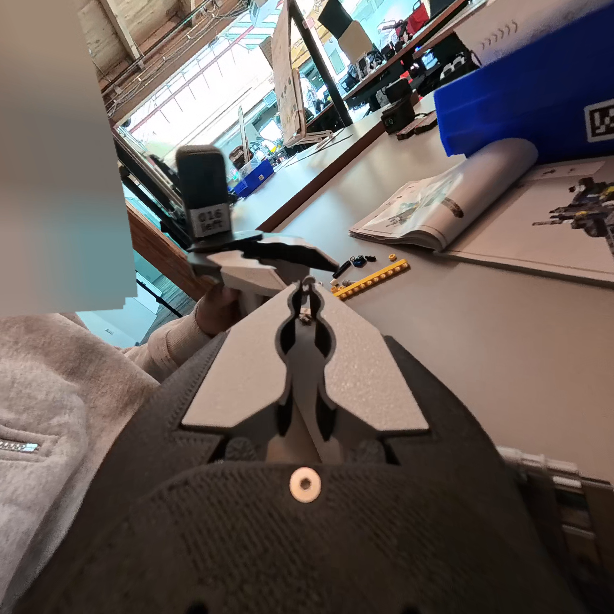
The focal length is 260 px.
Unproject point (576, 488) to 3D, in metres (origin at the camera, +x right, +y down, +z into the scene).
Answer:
(0.100, 0.067, 0.096)

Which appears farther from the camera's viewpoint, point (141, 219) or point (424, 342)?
point (141, 219)

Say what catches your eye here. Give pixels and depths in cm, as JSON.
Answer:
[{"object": "beam", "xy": [372, 279], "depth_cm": 27.9}]

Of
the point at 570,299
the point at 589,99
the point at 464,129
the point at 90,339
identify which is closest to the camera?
the point at 570,299

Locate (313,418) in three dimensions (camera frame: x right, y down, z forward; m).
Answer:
(0.006, 0.090, 0.207)

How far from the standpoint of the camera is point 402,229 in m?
0.298

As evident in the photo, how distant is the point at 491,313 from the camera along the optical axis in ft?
0.586

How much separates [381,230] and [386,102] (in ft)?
11.847

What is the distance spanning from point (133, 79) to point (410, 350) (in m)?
6.719

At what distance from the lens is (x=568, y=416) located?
0.397 feet

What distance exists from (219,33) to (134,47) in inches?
61.14

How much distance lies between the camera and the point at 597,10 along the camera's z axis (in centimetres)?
15.8

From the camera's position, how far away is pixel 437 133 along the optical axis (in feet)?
1.595

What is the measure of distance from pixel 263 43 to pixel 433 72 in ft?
9.111

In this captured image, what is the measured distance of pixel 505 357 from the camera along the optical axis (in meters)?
0.154

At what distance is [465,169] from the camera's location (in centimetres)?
26.8

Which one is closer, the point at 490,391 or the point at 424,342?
the point at 490,391

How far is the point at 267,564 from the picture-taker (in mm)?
41
